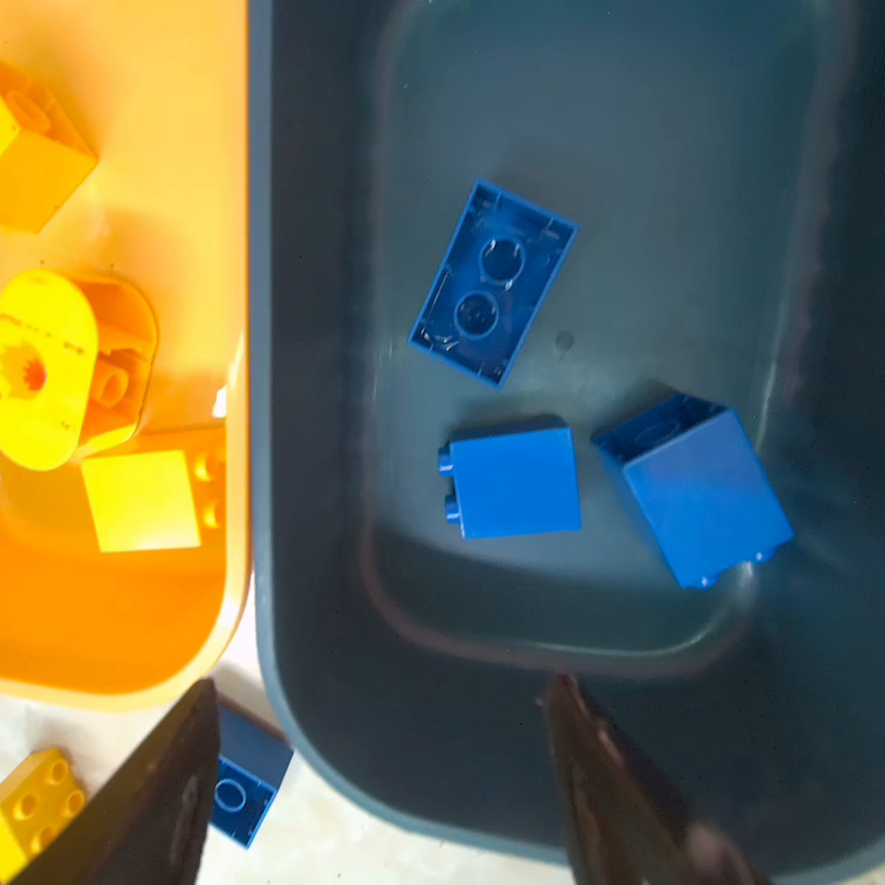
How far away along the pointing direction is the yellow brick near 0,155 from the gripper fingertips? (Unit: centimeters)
11.3

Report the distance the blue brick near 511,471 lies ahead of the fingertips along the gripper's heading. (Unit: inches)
2.9

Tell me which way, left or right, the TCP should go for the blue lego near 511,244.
right

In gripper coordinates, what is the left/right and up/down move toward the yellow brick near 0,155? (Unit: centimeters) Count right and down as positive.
(-11.7, -8.8)

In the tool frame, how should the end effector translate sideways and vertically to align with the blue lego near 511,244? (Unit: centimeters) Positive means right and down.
(3.9, -6.6)

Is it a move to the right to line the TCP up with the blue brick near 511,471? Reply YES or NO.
YES

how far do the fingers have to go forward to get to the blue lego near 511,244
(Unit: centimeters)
8.9

